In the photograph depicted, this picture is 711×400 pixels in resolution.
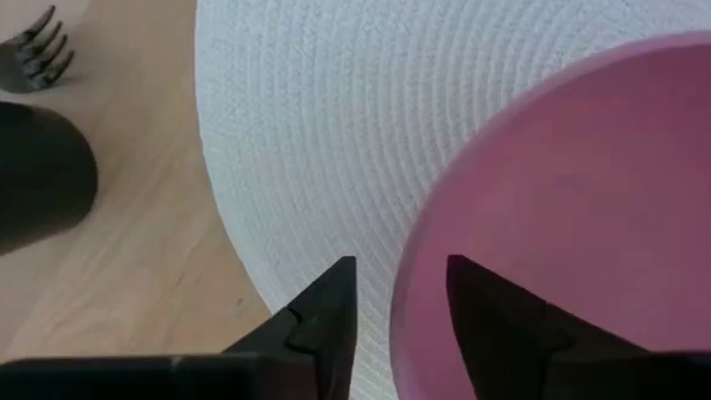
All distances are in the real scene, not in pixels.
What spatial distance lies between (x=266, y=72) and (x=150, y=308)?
0.124 m

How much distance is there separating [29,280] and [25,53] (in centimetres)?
10.5

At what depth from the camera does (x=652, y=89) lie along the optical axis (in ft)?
0.408

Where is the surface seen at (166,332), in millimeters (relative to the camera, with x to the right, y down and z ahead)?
(-92, 64, 190)

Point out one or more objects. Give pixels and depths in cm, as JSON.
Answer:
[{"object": "cup", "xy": [24, 178], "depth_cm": 13.9}]

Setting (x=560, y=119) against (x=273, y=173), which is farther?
(x=273, y=173)

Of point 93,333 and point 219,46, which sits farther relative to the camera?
point 93,333

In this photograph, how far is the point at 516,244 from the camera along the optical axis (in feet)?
0.474

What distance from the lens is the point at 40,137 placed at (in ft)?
0.479

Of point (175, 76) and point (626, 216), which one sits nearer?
point (626, 216)

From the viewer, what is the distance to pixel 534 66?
0.150m

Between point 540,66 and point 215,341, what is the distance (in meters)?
0.189

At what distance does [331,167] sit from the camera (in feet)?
0.538

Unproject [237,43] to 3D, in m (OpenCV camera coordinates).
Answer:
(-0.047, -0.062, 0.156)

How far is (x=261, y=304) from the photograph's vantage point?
184 millimetres

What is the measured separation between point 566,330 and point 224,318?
0.161 meters

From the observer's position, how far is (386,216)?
0.167 m

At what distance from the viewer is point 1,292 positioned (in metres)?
0.192
